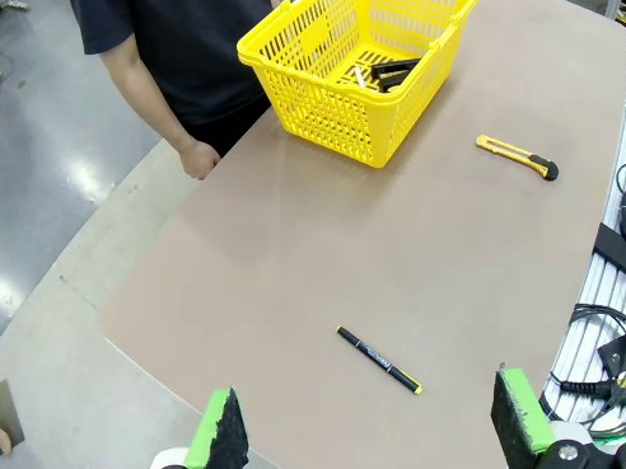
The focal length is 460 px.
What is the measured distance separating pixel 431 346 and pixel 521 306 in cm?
13.7

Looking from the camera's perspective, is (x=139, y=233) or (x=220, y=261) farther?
(x=139, y=233)

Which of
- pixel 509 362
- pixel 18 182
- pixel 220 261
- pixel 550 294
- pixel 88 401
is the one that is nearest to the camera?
pixel 509 362

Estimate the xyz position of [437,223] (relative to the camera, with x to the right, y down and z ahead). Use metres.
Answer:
(0.180, -0.017, 0.654)

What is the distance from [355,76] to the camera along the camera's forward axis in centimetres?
81.9

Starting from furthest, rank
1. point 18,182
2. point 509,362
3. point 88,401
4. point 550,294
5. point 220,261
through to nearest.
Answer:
point 18,182, point 88,401, point 220,261, point 550,294, point 509,362

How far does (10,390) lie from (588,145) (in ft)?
6.644

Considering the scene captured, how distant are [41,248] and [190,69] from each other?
4.759ft

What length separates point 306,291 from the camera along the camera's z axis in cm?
62.2

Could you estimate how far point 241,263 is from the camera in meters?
0.655

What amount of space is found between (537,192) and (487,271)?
0.170 m

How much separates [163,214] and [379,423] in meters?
1.515

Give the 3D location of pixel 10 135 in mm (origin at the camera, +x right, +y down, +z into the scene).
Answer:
(-1818, -603, 2312)

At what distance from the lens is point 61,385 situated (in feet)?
4.862

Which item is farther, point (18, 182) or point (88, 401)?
point (18, 182)

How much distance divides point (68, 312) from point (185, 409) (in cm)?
66.5

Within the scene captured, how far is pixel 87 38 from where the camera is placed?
69.7 centimetres

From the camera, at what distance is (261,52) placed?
0.661 meters

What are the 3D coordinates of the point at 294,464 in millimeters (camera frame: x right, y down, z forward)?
(-25, 276, 507)

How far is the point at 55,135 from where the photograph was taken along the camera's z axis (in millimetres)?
2236

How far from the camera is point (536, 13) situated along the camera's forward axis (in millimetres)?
913

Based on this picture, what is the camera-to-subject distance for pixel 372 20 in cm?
81.6

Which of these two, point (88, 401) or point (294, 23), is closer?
point (294, 23)
